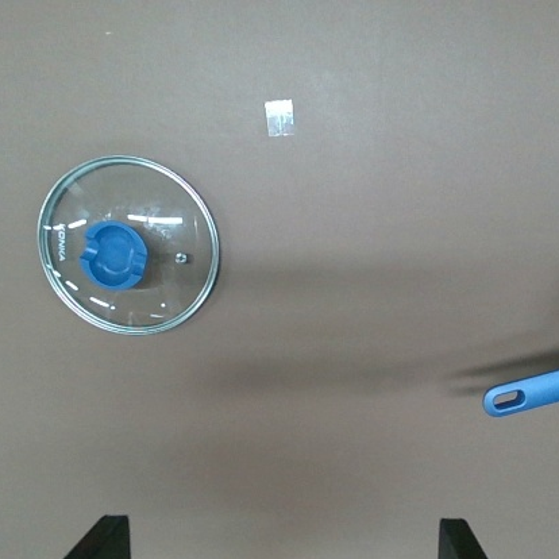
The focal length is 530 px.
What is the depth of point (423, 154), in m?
0.486
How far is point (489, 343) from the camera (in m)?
0.543
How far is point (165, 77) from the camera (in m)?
0.460
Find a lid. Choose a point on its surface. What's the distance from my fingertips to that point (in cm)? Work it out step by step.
Where the fingertips would meet: pixel (287, 527), depth: about 16.4 cm
Lid: pixel (128, 263), depth: about 45.9 cm
Forward = object depth - fingertip depth = 45.9 - 16.4 = 29.5 cm
Right of the fingertips: about -15.8 cm
Down from the fingertips: about -12.0 cm
Straight-line distance = sqrt(forward^2 + right^2 + down^2) = sqrt(29.5^2 + (-15.8)^2 + (-12.0)^2) = 35.6 cm
